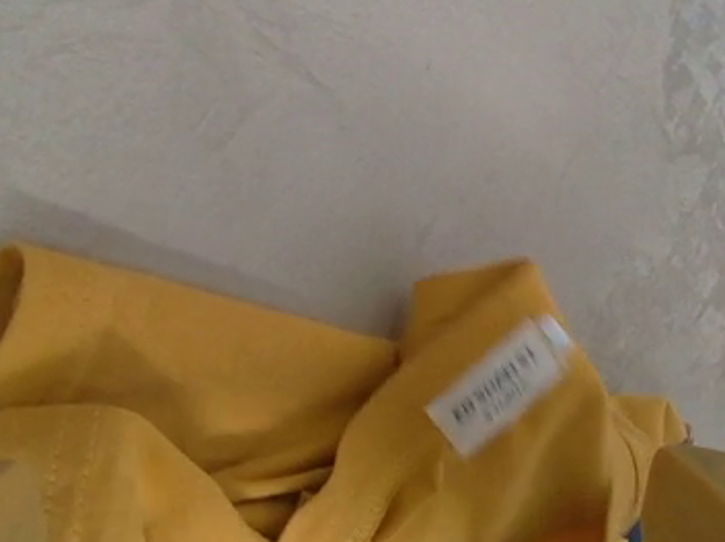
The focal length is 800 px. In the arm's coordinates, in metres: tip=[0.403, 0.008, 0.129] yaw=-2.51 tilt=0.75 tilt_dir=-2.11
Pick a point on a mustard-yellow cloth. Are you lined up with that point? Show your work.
Mustard-yellow cloth: pixel (265, 512)
Spot straight below the gripper: (22, 287)
Gap right in the image ≈ 0.062 m
Gap up in the image ≈ -0.078 m
Image right, in the arm's axes = (cos(yaw), sin(yaw)) = (cos(-2.51), sin(-2.51)) = (-0.807, -0.590)
Image up, in the arm's axes = (-sin(yaw), cos(yaw)) = (0.590, -0.807)
Move = gap right · image right + gap up · image up = 0.062 · (-0.807, -0.590) + (-0.078) · (0.590, -0.807) = (-0.096, 0.026) m
New position = tip + move = (0.403, 0.008) + (-0.096, 0.026) = (0.307, 0.034) m
Distance to move = √((-0.096)² + 0.026²) = 0.099 m
Lined up (within 0.02 m)? 0.099 ≥ 0.02, so no
